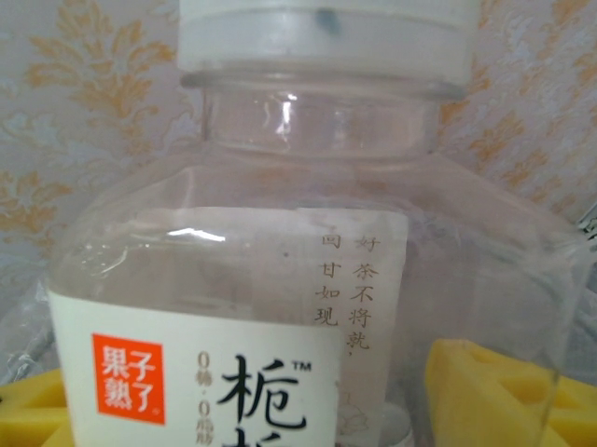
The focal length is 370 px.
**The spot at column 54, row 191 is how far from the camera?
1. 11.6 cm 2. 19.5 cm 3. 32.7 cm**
2. 19.5 cm

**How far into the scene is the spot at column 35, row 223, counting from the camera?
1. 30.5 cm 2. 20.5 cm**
2. 20.5 cm

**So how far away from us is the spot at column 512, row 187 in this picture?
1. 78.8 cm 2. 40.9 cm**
2. 40.9 cm

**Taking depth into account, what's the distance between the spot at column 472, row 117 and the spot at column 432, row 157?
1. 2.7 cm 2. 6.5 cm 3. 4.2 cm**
3. 4.2 cm

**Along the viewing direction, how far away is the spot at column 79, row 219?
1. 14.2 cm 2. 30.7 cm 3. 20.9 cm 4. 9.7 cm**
3. 20.9 cm

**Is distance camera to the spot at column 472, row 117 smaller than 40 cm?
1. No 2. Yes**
2. Yes

